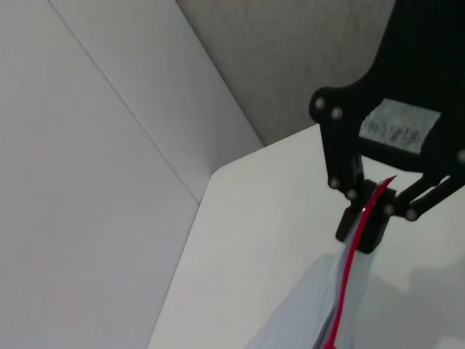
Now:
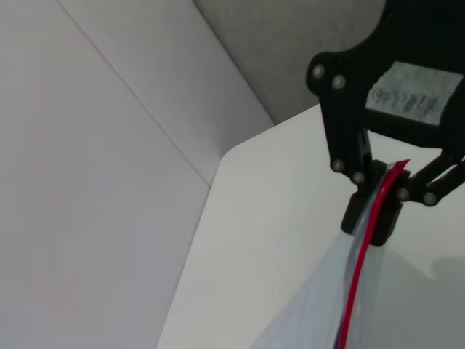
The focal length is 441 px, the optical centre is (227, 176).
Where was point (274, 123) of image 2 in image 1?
[263, 144]
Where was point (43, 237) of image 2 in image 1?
[37, 244]
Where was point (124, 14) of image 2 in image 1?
[124, 33]
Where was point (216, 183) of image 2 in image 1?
[205, 199]
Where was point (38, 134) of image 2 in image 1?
[37, 144]
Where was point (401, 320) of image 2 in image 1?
[378, 332]
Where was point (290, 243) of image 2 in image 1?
[275, 259]
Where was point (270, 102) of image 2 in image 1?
[260, 123]
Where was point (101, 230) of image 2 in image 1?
[92, 240]
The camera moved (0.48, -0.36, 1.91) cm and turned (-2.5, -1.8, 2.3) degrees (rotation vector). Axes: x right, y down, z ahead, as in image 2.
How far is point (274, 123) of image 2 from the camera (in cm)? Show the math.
Same point in image 1: (263, 144)
Lens distortion: small
Without the rotation = (263, 144) rotated by (2.5, 1.8, -2.3) degrees = (275, 123)
Disparity in x = 275 - 274 = 1 px, too small to triangulate
Depth by eye: about 88.5 cm
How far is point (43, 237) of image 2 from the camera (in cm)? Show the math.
Same point in image 1: (37, 244)
Lens distortion: small
Without the rotation = (37, 244) rotated by (2.5, 1.8, -2.3) degrees = (57, 231)
Disparity in x = 57 - 43 = 14 px
Pixels from centre = 57 - 227 = -170 px
Depth = (focal length * move right - pixels from centre * move ahead) / disparity = (441 * 0.48 - (-170) * 1.91) / 14 = (211.68 - (-324.7)) / 14 = 536.38 / 14 = 38.3 cm
